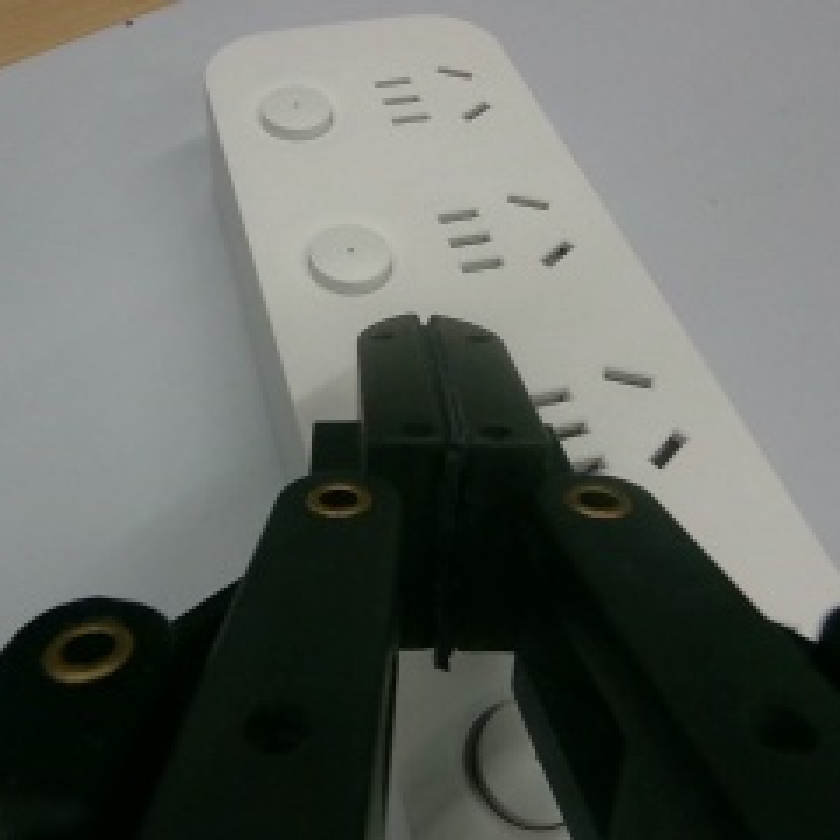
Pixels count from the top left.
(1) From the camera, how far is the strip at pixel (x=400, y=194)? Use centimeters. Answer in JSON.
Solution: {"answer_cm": 14.4}
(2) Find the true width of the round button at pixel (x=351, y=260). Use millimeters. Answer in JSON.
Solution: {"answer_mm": 14}
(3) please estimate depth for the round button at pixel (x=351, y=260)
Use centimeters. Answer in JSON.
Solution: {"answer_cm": 13.2}
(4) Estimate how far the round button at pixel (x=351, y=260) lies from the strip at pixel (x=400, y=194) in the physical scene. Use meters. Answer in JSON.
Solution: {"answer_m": 0.022}
